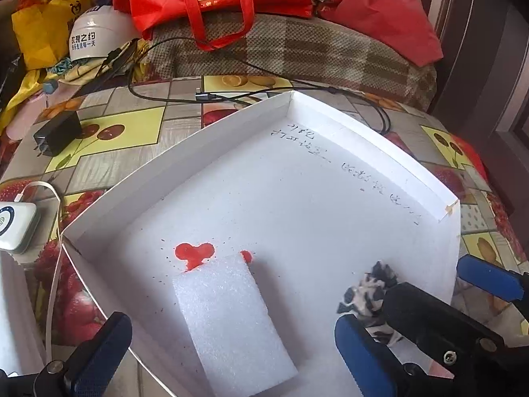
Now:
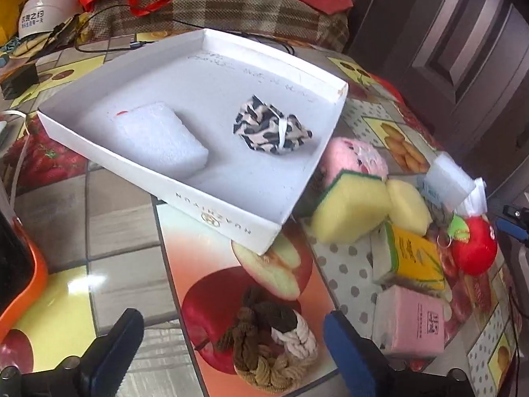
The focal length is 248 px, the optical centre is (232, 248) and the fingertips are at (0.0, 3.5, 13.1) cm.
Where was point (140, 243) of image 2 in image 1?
out of view
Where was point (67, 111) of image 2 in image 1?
[103, 235]
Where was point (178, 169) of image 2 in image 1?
out of view
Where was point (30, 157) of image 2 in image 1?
[65, 286]
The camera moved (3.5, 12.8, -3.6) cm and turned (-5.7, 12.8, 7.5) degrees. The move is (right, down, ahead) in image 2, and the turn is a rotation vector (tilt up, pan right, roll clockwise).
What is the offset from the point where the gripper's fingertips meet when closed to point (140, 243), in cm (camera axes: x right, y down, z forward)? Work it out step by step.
In image 1: out of view, so can't triangulate
Depth by eye ≈ 15.9 cm
Right of the camera ≈ -6.2 cm
Down from the camera ≈ -0.4 cm
From the fingertips = (right, down, depth) - fingertips = (-6.2, -0.4, 15.9) - (0.0, 3.5, 13.1) = (-6.2, -3.9, 2.8) cm
Between the fingers? no
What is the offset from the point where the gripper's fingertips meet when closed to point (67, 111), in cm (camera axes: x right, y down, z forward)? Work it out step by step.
In image 1: (103, 235)
Lens distortion: too large to triangulate
Depth by eye ≈ 18.5 cm
Right of the camera ≈ -17.2 cm
Down from the camera ≈ -14.3 cm
From the fingertips = (right, down, depth) - fingertips = (-17.2, -14.3, 18.5) - (0.0, 3.5, 13.1) = (-17.2, -17.8, 5.4) cm
Between the fingers? no
